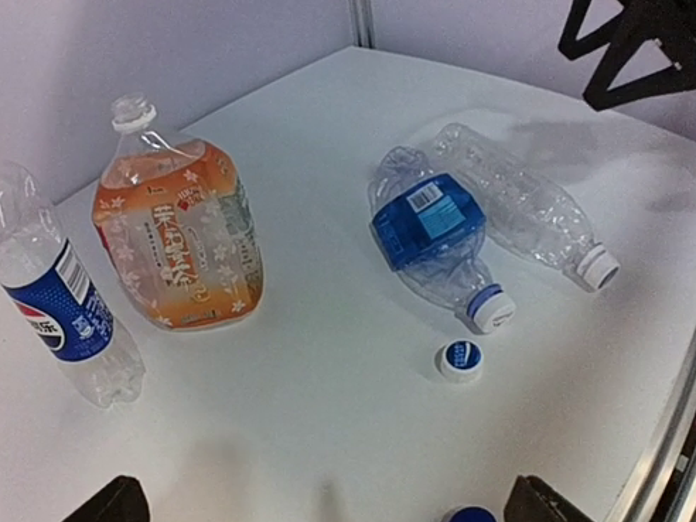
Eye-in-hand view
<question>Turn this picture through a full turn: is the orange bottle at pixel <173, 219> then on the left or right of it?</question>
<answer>left</answer>
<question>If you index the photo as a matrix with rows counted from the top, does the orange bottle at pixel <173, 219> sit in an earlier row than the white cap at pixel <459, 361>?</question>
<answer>yes</answer>
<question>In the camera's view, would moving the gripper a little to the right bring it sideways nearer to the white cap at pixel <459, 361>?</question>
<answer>yes</answer>
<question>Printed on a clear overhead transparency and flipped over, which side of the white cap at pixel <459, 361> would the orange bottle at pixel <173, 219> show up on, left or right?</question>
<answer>right</answer>
